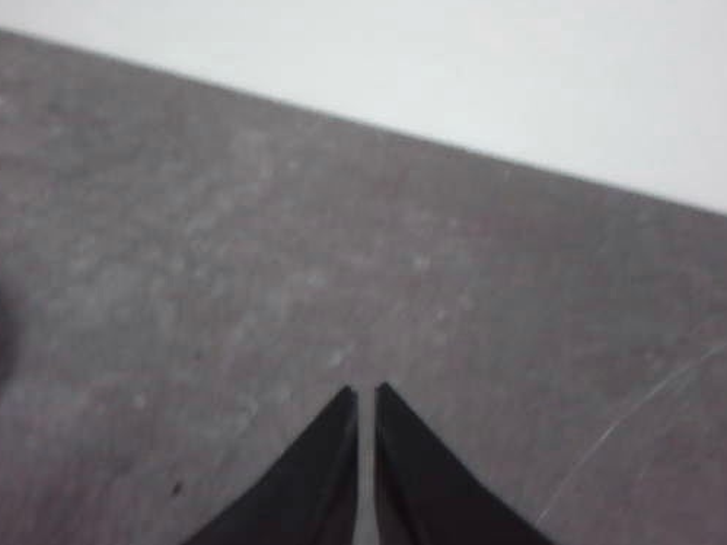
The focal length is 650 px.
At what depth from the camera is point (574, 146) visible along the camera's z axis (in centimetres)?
68.5

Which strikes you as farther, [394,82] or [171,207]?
[394,82]

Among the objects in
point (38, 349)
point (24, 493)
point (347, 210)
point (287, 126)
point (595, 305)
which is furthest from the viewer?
point (287, 126)

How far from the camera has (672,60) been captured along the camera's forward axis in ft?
2.045

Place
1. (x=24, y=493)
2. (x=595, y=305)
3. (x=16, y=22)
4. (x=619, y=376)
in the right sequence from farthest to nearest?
1. (x=16, y=22)
2. (x=595, y=305)
3. (x=619, y=376)
4. (x=24, y=493)

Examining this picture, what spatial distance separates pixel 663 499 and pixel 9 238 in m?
0.400

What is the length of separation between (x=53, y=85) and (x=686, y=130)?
0.626 m

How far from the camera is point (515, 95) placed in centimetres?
67.3

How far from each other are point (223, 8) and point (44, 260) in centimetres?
41.0

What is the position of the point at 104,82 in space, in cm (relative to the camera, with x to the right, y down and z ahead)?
(-26.9, -19.7, 67.7)

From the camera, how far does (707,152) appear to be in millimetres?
657

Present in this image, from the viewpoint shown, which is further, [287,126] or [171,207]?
[287,126]

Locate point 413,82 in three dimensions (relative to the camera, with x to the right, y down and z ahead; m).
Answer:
(0.053, -0.202, 0.691)

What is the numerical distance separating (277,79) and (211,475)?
0.532m

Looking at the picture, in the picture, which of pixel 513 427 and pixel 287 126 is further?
pixel 287 126

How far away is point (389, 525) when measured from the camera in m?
0.105

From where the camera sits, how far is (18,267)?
386 mm

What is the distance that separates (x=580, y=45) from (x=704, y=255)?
0.231m

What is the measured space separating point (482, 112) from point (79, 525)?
1.837 ft

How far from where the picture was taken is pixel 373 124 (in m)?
0.724

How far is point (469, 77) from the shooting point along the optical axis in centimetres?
67.5

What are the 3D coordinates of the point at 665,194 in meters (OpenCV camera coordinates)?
(0.316, -0.082, 0.689)

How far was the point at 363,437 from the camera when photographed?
0.325 m
